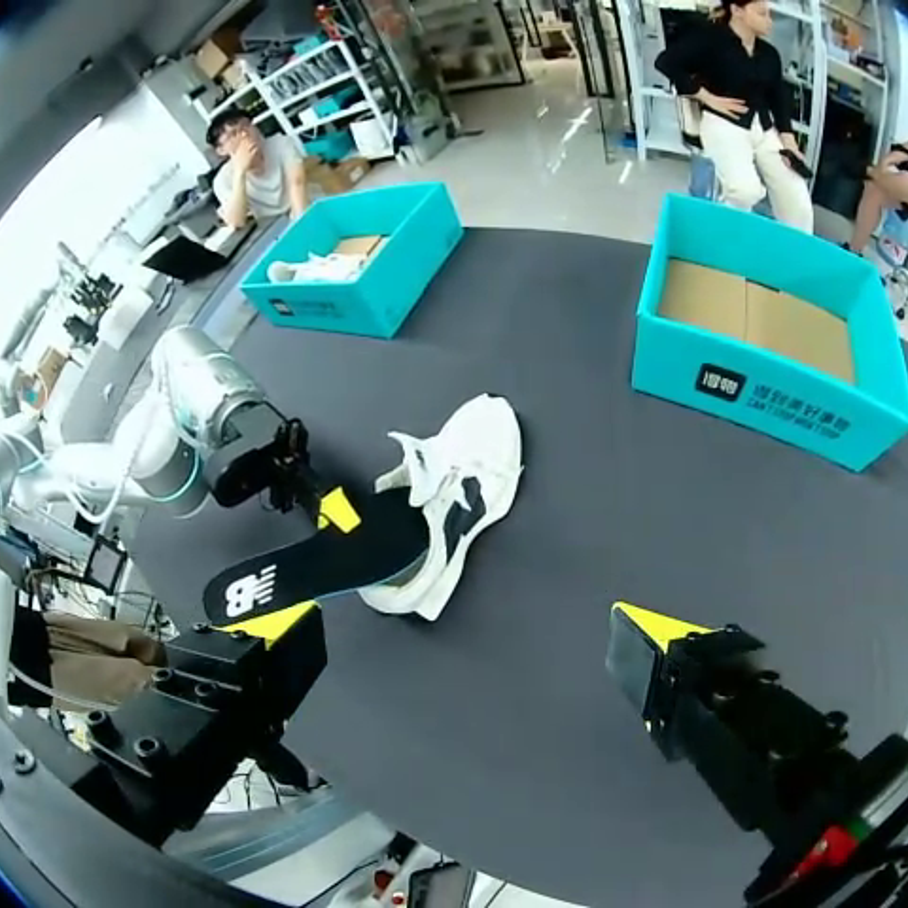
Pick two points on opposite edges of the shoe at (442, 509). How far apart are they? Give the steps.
Physical size ≈ 26.0 cm
Edge pixels: (425, 618), (459, 407)
Apparent size = √((459 - 425)² + (618 - 407)²) = 214 px
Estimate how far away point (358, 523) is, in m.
0.379
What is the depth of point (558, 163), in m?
2.118
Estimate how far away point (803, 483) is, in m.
0.370
